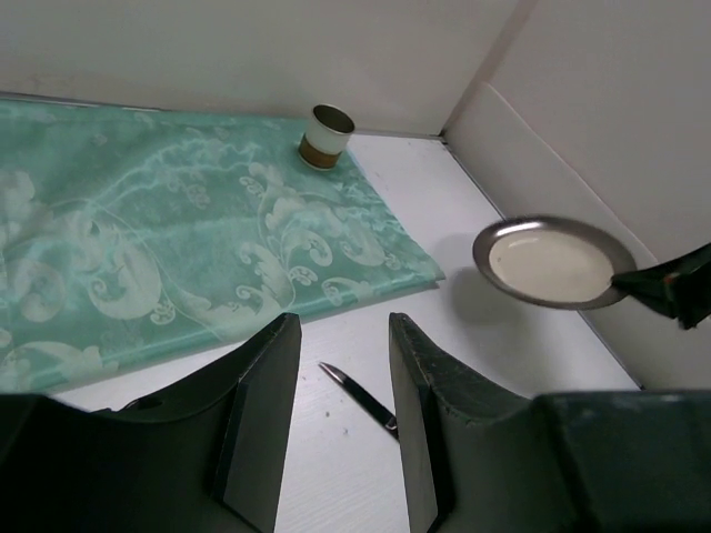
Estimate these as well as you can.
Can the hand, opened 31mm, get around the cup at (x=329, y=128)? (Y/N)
N
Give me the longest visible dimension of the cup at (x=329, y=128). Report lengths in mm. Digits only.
104
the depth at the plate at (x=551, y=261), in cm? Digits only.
65.2
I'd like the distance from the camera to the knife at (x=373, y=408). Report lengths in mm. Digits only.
494
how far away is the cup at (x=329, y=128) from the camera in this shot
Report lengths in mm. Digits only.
710
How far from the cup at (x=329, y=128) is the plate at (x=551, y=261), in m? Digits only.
0.407
